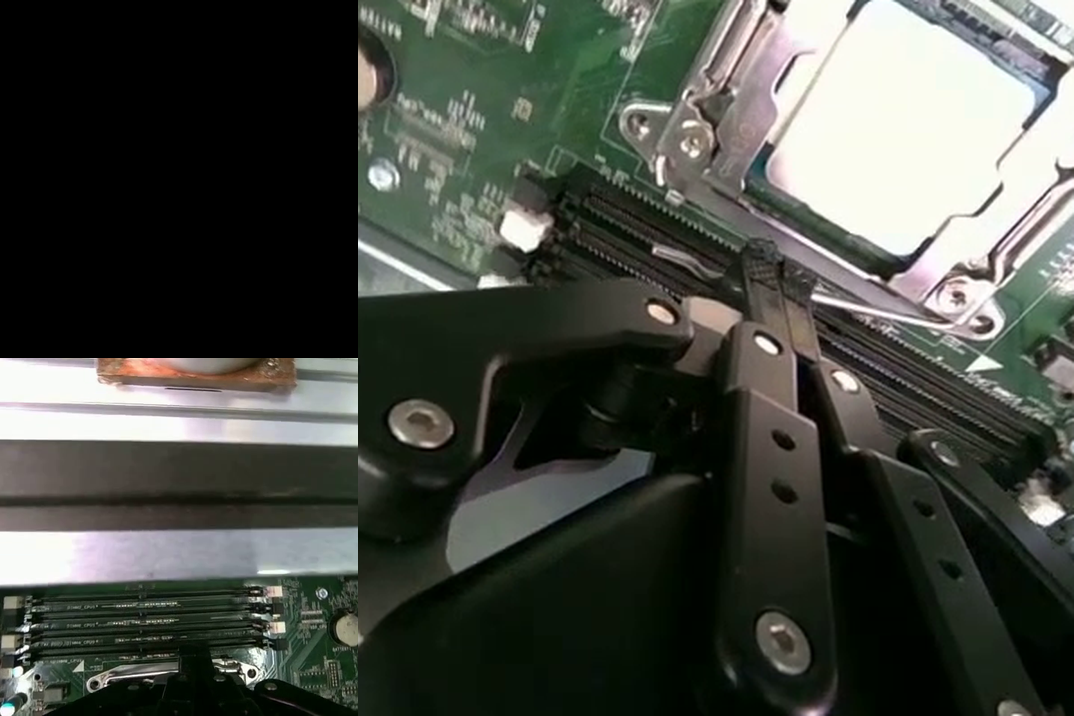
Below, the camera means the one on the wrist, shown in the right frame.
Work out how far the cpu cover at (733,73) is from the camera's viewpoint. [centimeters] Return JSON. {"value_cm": 14.2}
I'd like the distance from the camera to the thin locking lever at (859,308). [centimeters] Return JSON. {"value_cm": 17.6}
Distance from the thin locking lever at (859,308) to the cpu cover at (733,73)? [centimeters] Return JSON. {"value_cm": 6.4}
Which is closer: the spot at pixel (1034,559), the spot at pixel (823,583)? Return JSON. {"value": "spot at pixel (823,583)"}
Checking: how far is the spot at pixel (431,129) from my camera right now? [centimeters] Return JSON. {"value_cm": 16.7}
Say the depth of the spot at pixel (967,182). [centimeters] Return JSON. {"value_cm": 14.6}
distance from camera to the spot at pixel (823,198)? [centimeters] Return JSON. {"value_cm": 15.2}
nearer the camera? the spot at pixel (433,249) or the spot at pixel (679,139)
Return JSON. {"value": "spot at pixel (679,139)"}
